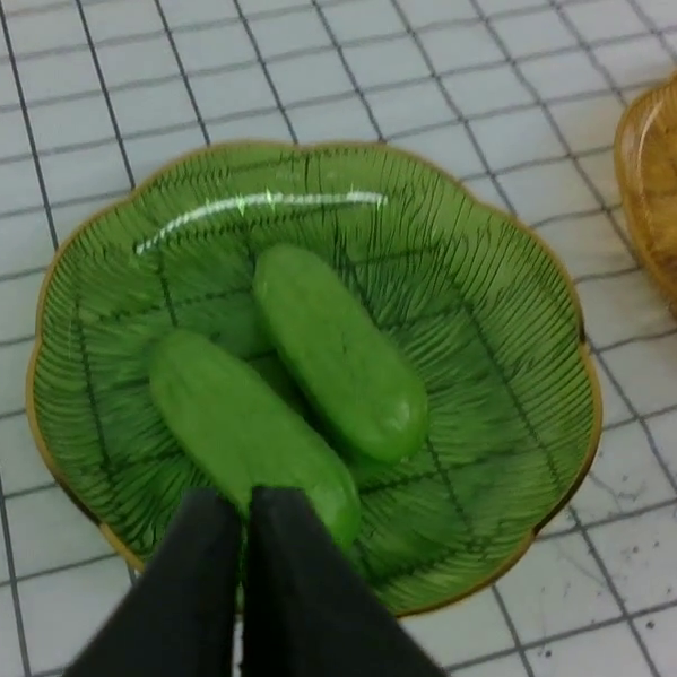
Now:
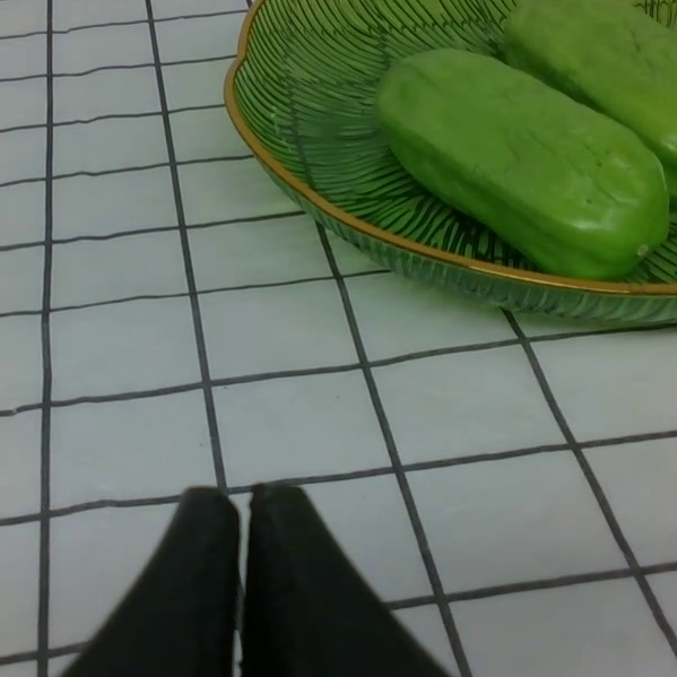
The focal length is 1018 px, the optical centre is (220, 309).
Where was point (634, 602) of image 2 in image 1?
out of view
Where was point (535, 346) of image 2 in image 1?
hidden
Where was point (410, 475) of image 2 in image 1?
out of view
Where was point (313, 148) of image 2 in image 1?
[102, 401]
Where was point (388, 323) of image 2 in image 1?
hidden
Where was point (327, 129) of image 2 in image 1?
[113, 374]
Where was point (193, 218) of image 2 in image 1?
[6, 483]
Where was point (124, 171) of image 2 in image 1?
out of view
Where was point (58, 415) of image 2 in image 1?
out of view
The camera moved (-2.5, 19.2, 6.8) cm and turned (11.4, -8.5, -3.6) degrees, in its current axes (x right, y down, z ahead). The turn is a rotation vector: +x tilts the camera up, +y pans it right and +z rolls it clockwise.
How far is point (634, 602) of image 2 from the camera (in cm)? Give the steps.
Match in image 1: out of view, so can't triangulate
Depth by eye ~ 24.0 cm
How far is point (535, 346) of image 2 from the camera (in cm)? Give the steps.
Match in image 1: hidden, so can't triangulate
Depth by eye ~ 30.3 cm
